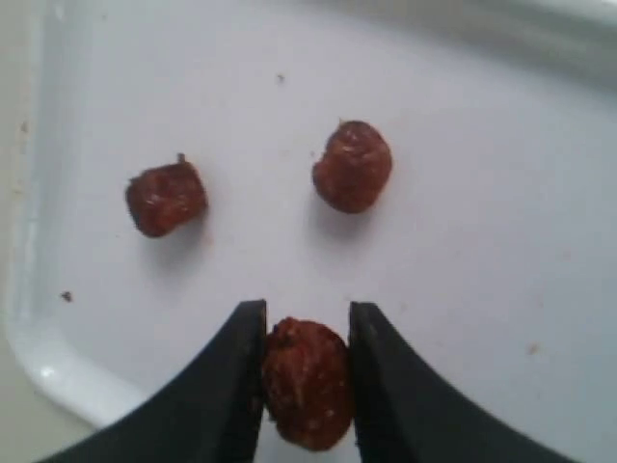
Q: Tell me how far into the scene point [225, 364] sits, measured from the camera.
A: 8.5 cm
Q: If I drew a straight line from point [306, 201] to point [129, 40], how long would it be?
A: 8.0 cm
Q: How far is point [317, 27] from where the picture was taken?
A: 13.9 cm
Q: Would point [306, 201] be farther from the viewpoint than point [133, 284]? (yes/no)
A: no
